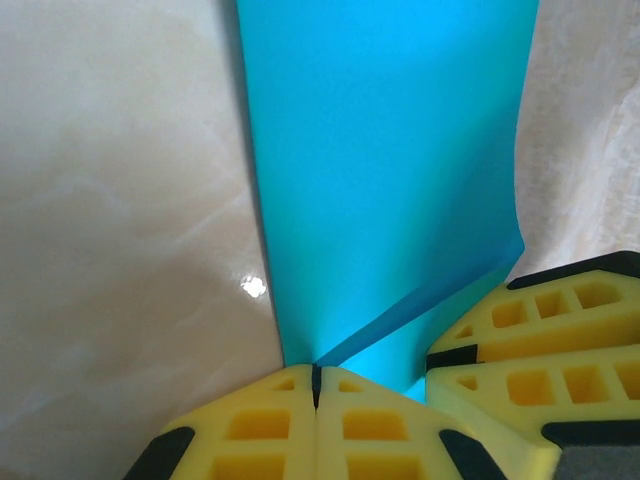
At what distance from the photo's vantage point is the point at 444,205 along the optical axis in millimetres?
116

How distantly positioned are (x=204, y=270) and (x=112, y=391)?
2.5cm

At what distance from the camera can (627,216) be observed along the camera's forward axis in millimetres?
256

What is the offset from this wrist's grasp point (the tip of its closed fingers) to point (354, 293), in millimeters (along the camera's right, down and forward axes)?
(10, -22, 6)

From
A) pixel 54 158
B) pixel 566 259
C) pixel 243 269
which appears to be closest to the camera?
pixel 54 158

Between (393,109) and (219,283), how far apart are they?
5.7 cm

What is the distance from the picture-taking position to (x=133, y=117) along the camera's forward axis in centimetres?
5.8

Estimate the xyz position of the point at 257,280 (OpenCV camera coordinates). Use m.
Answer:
(-0.011, 0.007, 0.079)

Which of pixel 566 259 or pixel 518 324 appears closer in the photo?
pixel 518 324

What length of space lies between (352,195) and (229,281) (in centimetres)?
3.5

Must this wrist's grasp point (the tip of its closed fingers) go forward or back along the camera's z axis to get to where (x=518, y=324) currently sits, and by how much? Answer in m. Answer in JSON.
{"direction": "forward", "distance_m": 0.022}

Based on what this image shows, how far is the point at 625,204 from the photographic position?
0.804 feet

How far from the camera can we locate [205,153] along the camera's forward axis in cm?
6.6

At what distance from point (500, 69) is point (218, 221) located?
0.328 feet

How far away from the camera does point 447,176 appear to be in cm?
11.4

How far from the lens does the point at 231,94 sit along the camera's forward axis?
0.219ft

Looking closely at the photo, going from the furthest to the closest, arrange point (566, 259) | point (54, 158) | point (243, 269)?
point (566, 259)
point (243, 269)
point (54, 158)

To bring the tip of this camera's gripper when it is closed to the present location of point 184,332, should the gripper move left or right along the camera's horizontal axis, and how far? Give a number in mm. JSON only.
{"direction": "left", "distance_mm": 24}

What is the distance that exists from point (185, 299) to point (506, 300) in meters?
0.103

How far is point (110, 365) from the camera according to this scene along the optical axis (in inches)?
2.54

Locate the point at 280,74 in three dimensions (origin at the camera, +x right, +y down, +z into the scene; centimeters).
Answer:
(-0.6, -3.1, 7.1)

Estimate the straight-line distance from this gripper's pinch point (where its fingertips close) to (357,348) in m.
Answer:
0.017

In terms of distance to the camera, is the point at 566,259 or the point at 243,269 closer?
the point at 243,269

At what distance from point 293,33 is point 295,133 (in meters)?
0.018

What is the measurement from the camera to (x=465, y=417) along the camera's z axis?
0.105 metres

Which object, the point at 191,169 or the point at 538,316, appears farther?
the point at 538,316

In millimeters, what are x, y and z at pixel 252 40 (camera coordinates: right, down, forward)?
(-10, -34, 66)
